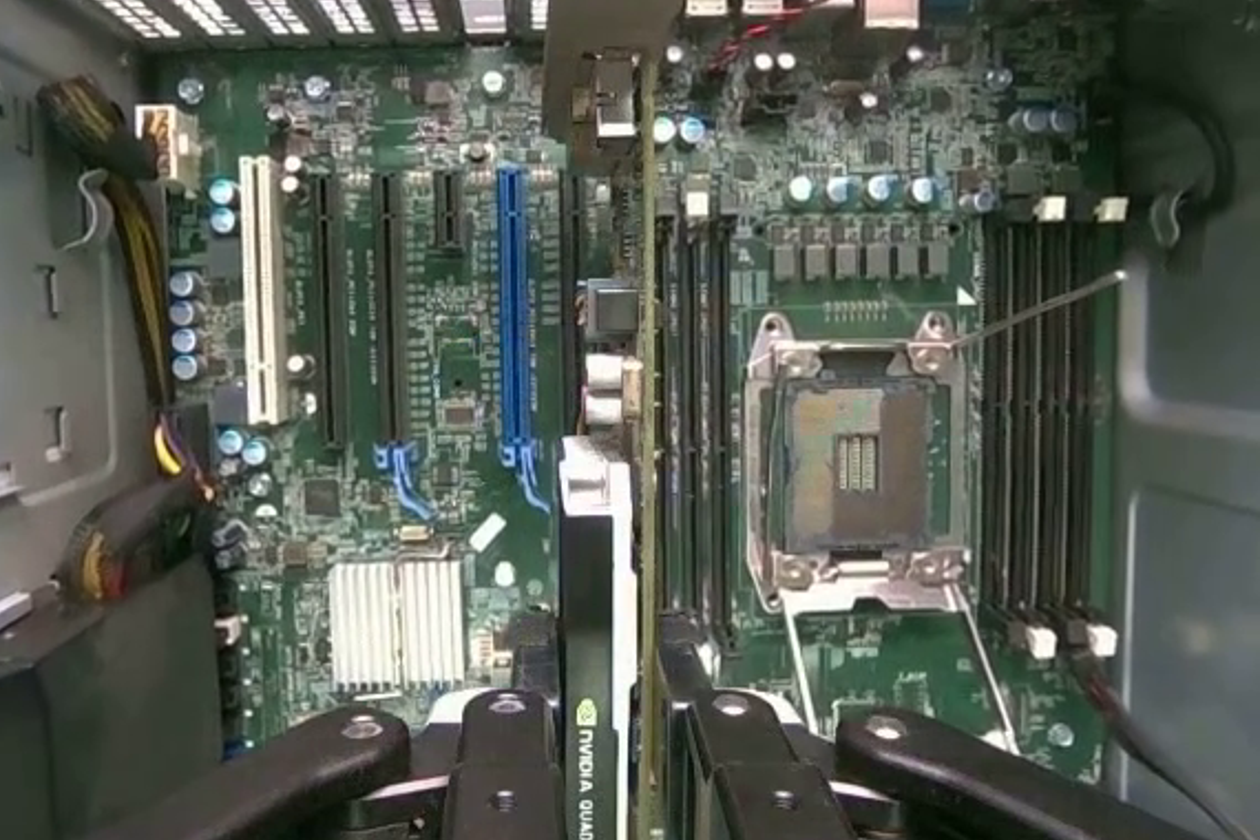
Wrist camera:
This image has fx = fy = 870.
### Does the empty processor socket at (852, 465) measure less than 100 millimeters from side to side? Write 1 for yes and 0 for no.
1

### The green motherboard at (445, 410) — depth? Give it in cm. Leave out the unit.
29.6

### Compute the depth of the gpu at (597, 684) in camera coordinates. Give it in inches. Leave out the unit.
5.1

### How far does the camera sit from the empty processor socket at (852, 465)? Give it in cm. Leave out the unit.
29.9

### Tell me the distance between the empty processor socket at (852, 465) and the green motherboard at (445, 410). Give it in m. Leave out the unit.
0.141

